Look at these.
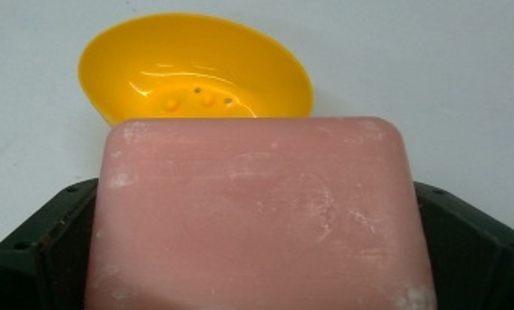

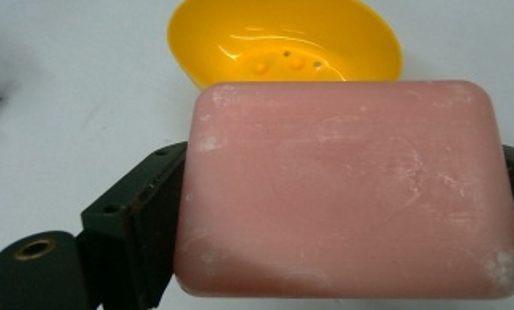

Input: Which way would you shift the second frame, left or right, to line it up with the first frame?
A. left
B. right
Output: A.
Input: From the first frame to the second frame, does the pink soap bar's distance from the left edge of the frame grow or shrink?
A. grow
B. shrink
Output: A.
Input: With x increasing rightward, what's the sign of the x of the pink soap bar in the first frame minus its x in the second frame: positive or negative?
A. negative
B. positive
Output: A.
